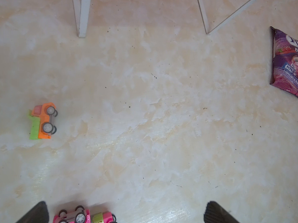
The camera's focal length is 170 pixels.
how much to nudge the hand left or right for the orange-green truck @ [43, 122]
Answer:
11.0 centimeters left to line up with the orange-green truck @ [43, 122].
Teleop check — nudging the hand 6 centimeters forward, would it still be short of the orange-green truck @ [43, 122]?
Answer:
yep
